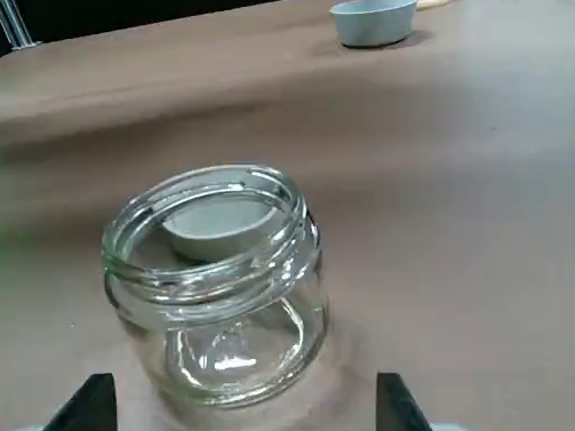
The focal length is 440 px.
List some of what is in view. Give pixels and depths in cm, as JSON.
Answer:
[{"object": "bottle", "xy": [214, 285], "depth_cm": 14.6}]

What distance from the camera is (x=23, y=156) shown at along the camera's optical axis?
449mm

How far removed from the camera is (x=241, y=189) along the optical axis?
201 mm

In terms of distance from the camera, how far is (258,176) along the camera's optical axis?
0.20 m

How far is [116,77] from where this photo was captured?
68.6cm

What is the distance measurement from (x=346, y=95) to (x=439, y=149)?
15.7cm

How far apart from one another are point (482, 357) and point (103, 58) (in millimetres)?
857

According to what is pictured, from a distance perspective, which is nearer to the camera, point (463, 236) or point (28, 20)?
point (463, 236)

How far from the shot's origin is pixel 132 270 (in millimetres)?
155

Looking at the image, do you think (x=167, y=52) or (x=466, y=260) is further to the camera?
(x=167, y=52)

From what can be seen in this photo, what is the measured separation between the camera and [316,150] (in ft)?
1.18

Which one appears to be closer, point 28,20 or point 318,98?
point 318,98

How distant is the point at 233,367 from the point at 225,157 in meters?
0.22

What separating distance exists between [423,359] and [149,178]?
0.26 m

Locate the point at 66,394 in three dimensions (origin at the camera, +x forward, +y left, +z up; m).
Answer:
(0.188, 0.097, -0.079)

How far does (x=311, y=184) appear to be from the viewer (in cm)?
31.4

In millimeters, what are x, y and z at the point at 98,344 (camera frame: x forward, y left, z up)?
(211, 92, -63)

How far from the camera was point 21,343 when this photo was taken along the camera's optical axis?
21.9 cm
